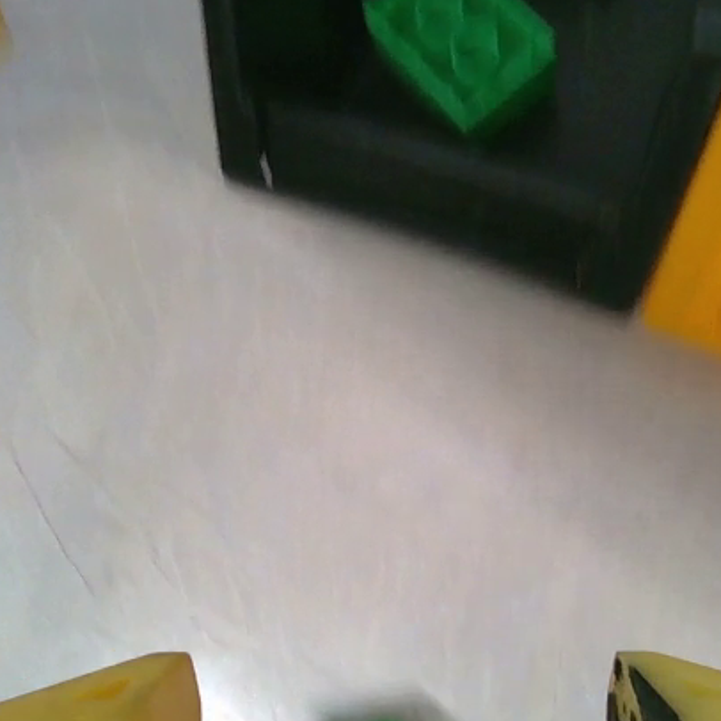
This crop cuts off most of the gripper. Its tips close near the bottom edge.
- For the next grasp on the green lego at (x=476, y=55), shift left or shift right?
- I'm going with right.
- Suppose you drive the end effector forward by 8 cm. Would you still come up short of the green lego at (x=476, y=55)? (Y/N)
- Y
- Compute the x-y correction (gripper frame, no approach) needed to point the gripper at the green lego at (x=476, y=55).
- You'd move 2.1 cm right and 8.0 cm up.
